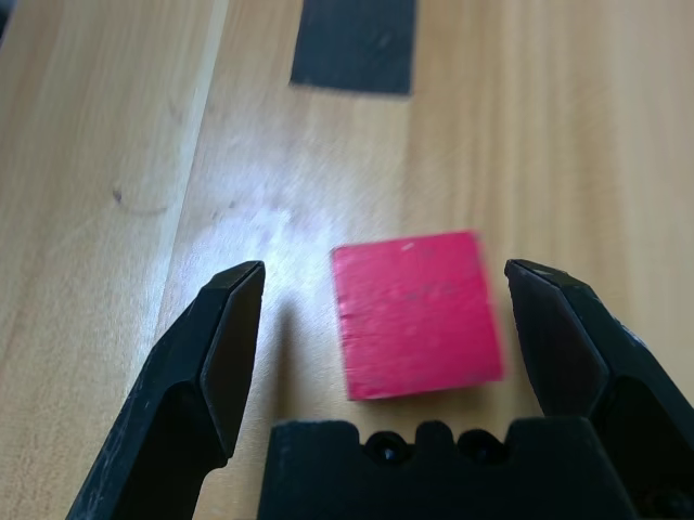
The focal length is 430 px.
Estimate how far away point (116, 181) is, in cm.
15.7
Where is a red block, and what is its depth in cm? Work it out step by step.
Position in the image: (419, 314)
Endpoints: (408, 237), (427, 391)
Size in the image = √((427 − 408)² + (391 − 237)²) = 155 px
Physical size ≈ 3.8 cm
Depth = focal length × physical size / size in the image = 430 × 3.8 / 155 = 10.5 cm
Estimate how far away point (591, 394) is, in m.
0.081
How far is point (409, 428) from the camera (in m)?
0.133
